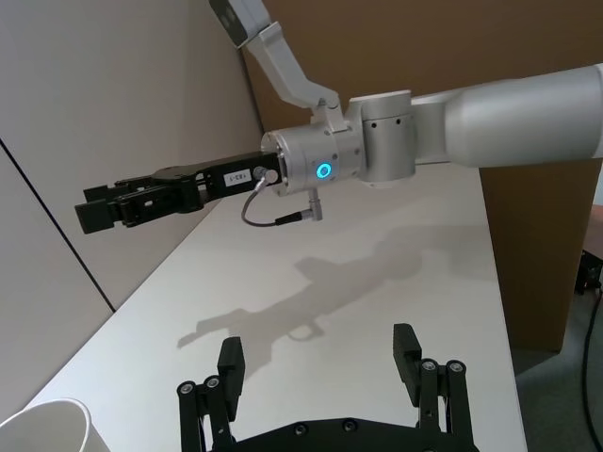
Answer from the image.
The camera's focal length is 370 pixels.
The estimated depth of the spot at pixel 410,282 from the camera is 48.3 cm.
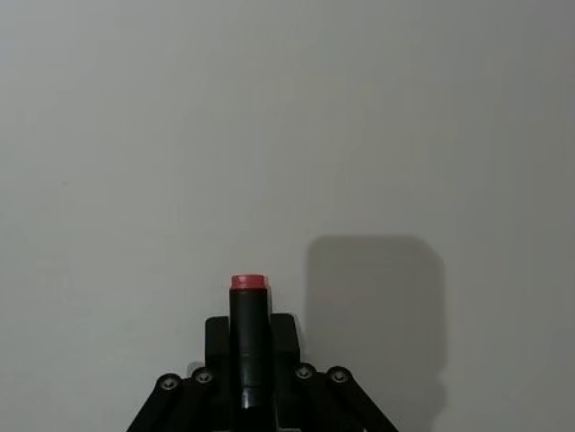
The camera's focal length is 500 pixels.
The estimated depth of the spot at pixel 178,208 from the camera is 19.7 cm.
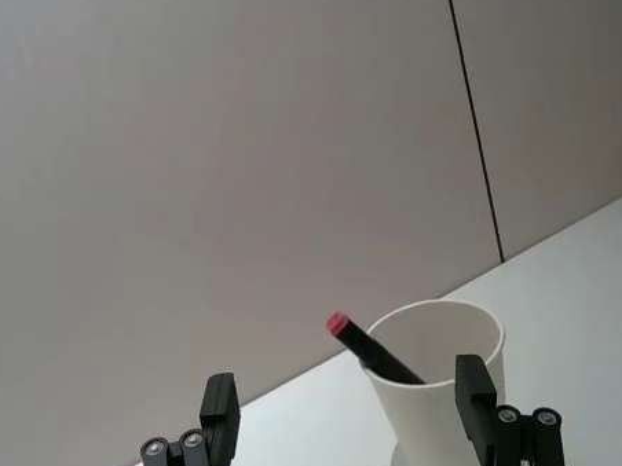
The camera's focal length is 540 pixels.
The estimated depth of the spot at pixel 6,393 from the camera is 42.2 cm.
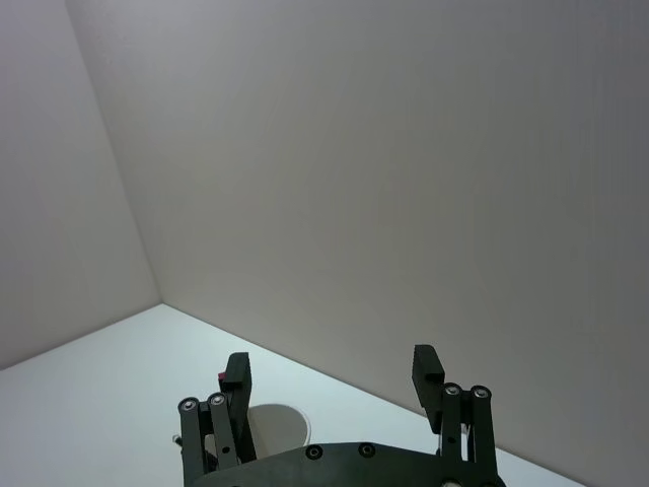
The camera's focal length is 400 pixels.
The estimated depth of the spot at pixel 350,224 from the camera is 43.4 cm.
